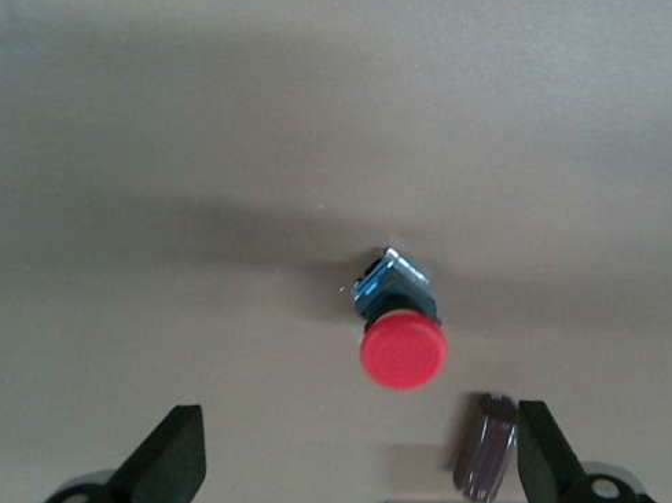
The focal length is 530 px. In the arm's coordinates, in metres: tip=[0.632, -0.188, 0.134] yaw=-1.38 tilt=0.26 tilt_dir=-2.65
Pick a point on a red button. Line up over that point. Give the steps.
Red button: pixel (403, 351)
Spot straight below the gripper: (358, 246)
Error right in the picture ≈ 0.018 m
Error up in the picture ≈ -0.019 m
Picture right, in the arm's axes = (cos(yaw), sin(yaw)) = (cos(-1.38), sin(-1.38)) = (0.190, -0.982)
Picture up, in the arm's axes = (-sin(yaw), cos(yaw)) = (0.982, 0.190)
Move = error right · picture right + error up · picture up = 0.018 · (0.190, -0.982) + (-0.019) · (0.982, 0.190) = (-0.015, -0.021) m
Target = tip + move = (0.632, -0.188) + (-0.015, -0.021) = (0.617, -0.209) m
Distance to move = √((-0.015)² + (-0.021)²) = 0.026 m
Lined up before moving (within 0.02 m)? 0.026 ≥ 0.02, so no
